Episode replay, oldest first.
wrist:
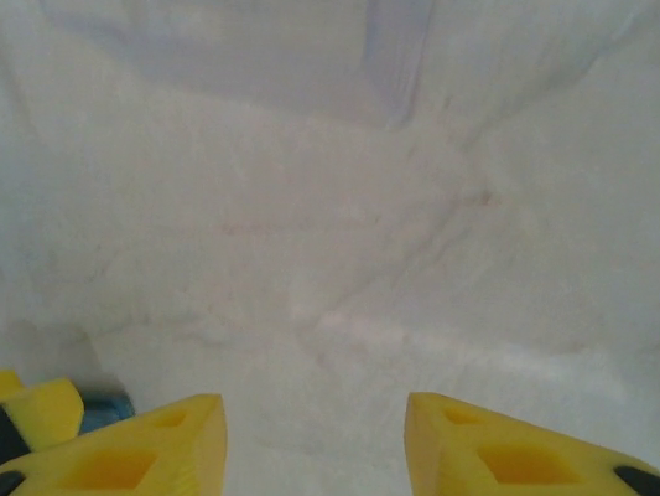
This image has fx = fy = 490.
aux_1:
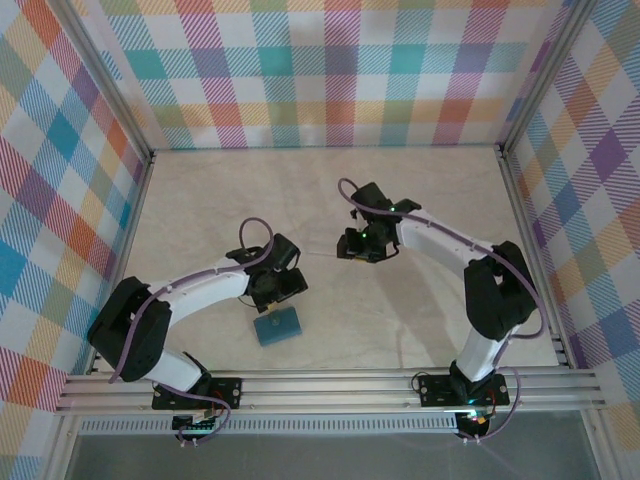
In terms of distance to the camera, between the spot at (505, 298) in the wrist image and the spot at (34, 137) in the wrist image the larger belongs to the spot at (34, 137) in the wrist image.
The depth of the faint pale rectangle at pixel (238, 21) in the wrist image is 16.3 centimetres.
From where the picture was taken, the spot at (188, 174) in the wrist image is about 19.1 centimetres away.
